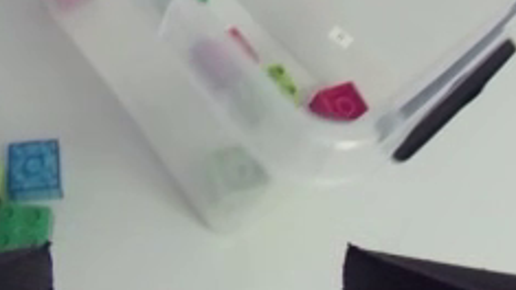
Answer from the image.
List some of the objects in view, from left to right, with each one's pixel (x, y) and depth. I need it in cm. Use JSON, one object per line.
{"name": "blue toy brick", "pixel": [34, 174], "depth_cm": 28.1}
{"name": "pink toy brick", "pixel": [341, 102], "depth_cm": 32.9}

